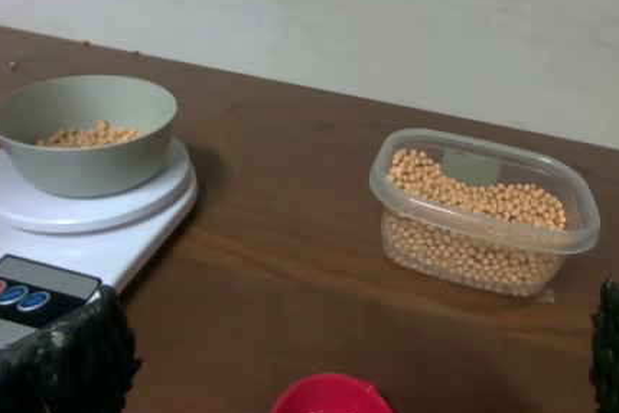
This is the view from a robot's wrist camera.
**From the jaws, how far left or right is the bowl seen at (81, 132)?
1: 214mm to the right 2: 214mm to the left**
2: 214mm to the left

**Suppose you drive the end effector forward by 400mm. Would you still come up short of the bowl seen at (81, 132)?
1: Yes 2: No**
2: No

